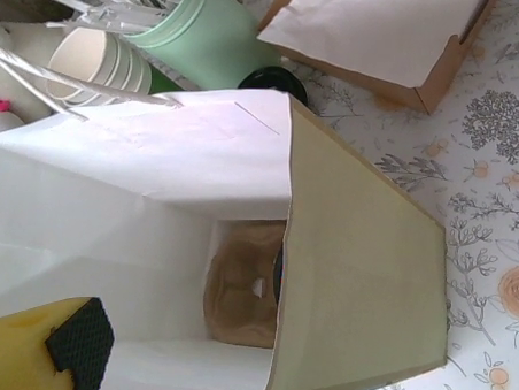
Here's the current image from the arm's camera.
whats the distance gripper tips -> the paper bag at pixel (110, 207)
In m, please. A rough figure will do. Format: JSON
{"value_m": 0.29}

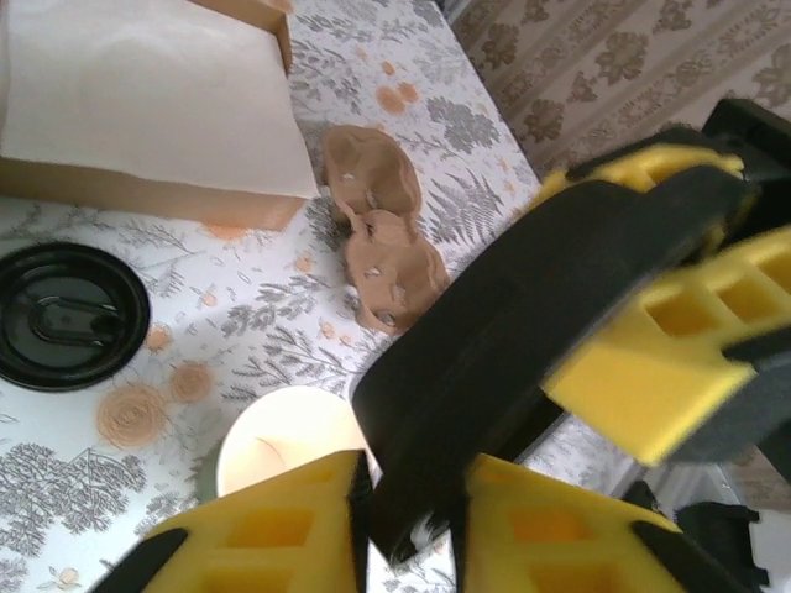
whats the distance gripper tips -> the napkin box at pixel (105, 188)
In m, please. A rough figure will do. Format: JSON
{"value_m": 0.32}

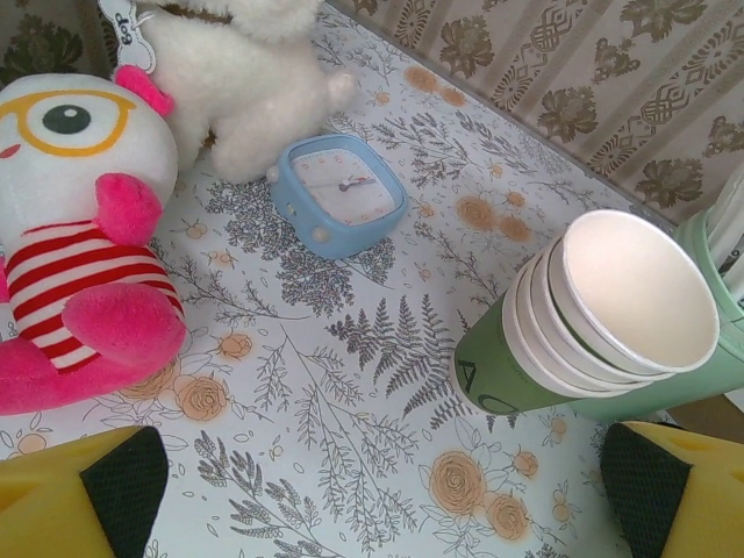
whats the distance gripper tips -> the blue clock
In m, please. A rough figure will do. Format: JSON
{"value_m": 0.27}

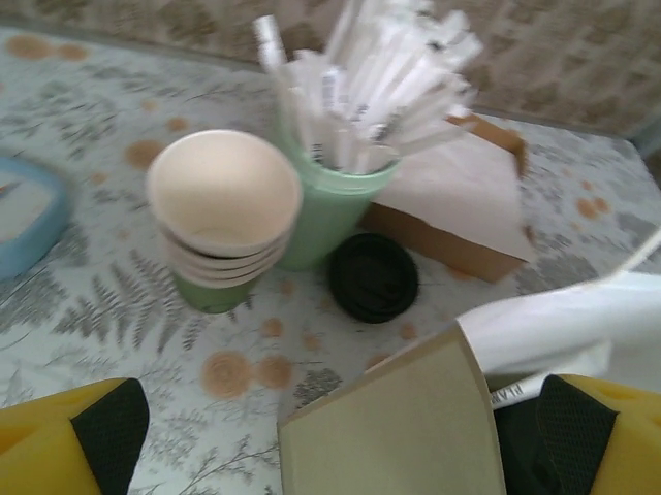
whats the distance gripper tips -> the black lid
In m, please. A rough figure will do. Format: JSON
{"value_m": 0.32}

